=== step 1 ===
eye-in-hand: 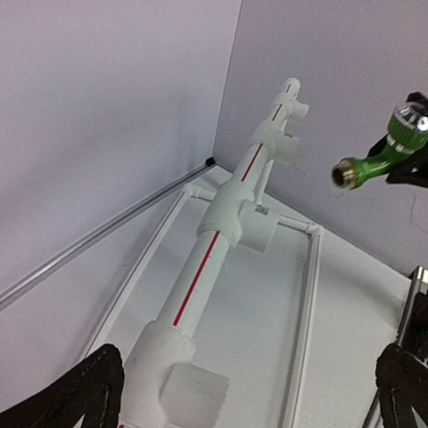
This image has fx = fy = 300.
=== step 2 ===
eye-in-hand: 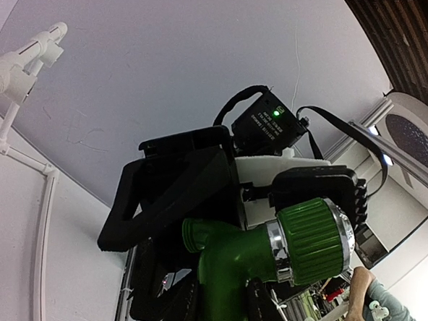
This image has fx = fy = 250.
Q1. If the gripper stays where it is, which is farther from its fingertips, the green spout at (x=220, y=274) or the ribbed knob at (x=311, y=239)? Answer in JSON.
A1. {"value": "ribbed knob"}

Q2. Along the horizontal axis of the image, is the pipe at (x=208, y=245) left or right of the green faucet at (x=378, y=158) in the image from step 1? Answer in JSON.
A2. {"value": "left"}

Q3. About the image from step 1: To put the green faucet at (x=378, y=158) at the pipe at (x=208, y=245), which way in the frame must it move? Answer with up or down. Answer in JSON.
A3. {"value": "down"}

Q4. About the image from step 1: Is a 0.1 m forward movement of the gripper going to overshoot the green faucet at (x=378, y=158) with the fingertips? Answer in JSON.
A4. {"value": false}

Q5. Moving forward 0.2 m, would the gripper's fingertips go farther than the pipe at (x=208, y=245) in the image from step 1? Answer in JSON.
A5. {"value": true}

